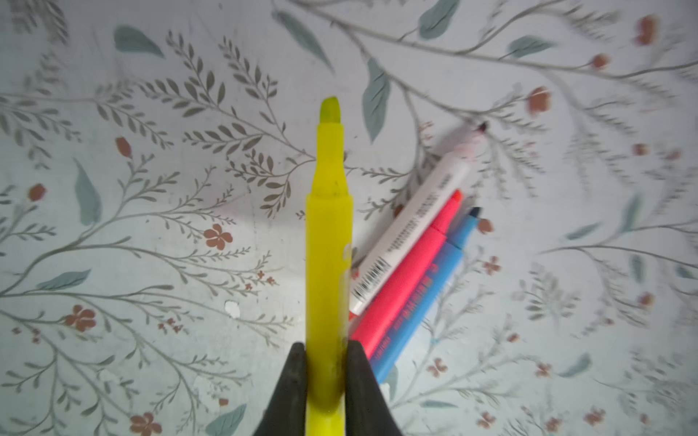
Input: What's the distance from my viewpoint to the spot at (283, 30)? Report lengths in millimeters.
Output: 126 millimeters
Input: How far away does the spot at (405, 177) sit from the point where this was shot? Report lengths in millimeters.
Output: 145 millimeters
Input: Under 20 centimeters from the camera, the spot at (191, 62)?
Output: yep
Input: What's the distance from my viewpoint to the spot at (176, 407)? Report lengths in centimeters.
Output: 15.6 centimeters
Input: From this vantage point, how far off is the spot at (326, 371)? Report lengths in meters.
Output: 0.079 meters
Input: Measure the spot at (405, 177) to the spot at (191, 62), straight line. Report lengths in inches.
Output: 5.0 inches
